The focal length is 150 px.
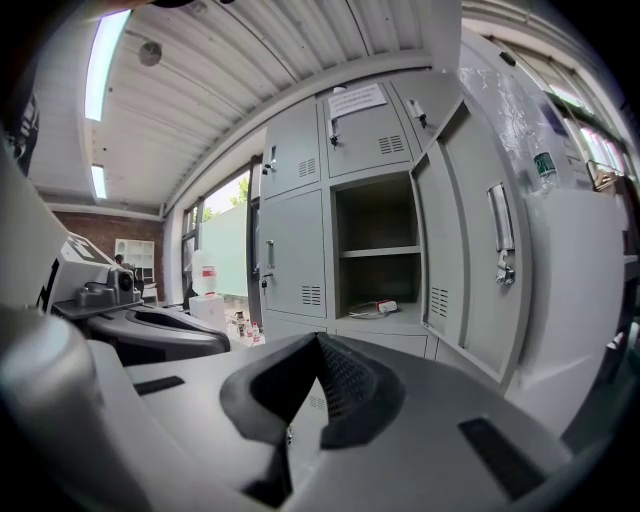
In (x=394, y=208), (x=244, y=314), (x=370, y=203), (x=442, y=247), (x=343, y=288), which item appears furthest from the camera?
(x=244, y=314)

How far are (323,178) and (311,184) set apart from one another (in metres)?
0.047

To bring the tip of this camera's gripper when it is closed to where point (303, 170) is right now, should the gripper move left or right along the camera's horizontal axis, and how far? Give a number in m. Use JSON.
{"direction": "left", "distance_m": 0.052}

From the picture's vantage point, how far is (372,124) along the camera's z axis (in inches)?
15.56

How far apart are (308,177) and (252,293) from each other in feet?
4.860

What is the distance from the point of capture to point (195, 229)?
2.497 meters

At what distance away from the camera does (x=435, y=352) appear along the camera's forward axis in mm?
306

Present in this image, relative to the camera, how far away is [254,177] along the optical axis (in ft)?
5.728

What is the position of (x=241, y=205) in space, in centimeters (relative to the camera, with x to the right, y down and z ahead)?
(-107.0, -71.2, 187.9)

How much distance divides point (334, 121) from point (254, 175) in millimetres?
1672

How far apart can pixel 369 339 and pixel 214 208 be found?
3.024m

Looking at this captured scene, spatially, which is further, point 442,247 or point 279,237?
point 279,237

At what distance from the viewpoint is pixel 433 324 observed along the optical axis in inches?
11.79

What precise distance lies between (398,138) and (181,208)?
4.330 metres

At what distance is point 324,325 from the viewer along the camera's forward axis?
45.6 centimetres

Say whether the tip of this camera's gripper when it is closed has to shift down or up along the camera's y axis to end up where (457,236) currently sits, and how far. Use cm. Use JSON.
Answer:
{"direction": "up", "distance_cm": 9.0}

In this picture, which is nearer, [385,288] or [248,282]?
[385,288]

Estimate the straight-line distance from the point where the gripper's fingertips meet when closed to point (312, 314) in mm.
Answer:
393

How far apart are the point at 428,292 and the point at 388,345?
0.593 ft

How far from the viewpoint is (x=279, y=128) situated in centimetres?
58.1

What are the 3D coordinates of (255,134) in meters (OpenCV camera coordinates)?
(-0.751, -1.441, 1.406)

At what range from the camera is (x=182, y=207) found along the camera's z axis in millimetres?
2744

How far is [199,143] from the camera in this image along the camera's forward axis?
5.043ft

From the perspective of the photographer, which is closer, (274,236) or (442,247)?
(442,247)

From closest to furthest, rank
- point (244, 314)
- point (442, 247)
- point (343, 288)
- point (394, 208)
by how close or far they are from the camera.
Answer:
point (442, 247), point (343, 288), point (394, 208), point (244, 314)

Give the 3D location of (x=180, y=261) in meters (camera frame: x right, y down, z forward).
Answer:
(-3.167, 0.094, 2.728)

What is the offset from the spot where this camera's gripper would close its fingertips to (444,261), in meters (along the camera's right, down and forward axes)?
(0.269, -0.044, 0.159)
